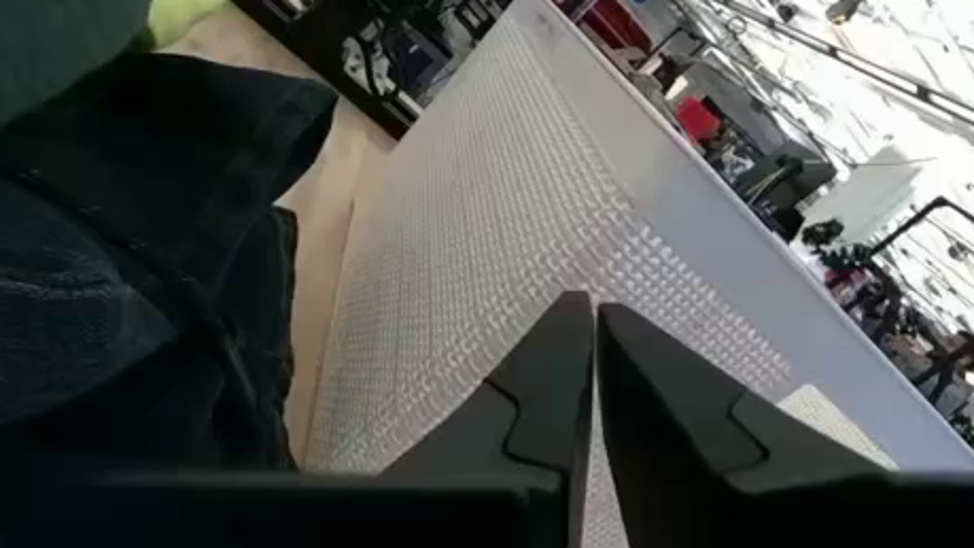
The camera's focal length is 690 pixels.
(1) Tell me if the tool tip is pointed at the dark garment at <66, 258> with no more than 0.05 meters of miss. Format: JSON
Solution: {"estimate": false}
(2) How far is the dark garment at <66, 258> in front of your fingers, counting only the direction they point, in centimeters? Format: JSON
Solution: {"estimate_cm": 2.9}
